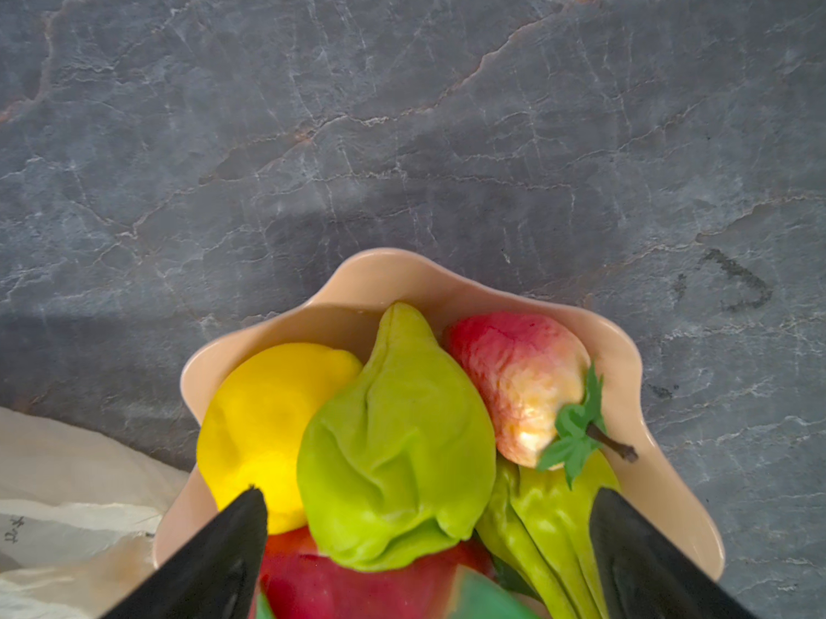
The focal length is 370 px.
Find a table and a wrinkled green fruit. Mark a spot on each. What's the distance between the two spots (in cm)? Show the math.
Table: pixel (408, 201), depth ~ 21.0 cm
Wrinkled green fruit: pixel (396, 473), depth ~ 9.7 cm
Offset in the image plane ~ 9.5 cm
Depth offset = 21.0 - 9.7 = 11.3 cm
Straight-line distance = sqrt(offset in the image plane**2 + depth offset**2) = sqrt(9.5**2 + 11.3**2) = 14.8 cm
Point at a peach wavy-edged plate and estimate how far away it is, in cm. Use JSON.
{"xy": [368, 269], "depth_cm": 15.3}
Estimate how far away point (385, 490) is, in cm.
9.5
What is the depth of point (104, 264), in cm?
23.6
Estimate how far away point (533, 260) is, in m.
0.207
